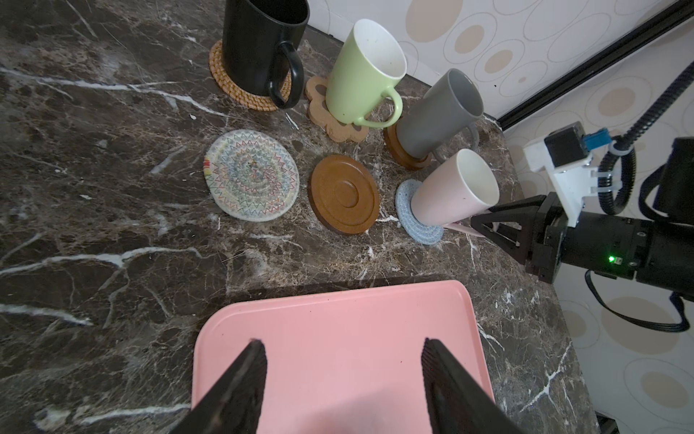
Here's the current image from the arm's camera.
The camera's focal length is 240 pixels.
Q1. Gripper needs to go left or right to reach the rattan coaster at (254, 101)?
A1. left

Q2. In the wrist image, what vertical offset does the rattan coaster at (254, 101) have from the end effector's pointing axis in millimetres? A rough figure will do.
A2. 72 millimetres up.

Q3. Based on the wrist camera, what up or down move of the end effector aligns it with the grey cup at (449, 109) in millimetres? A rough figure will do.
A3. 61 millimetres up relative to the gripper axis.

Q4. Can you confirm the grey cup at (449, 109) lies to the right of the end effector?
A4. yes

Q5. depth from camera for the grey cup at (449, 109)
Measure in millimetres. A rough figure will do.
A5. It's roughly 347 millimetres from the lens.

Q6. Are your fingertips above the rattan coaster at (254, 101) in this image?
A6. No.

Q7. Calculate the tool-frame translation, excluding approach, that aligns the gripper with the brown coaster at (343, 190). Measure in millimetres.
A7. The gripper should go 3 millimetres right and 33 millimetres down.

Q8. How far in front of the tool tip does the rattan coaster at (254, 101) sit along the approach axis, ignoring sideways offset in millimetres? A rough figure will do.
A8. About 279 millimetres.

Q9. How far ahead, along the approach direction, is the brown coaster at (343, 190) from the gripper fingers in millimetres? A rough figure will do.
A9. Approx. 257 millimetres.

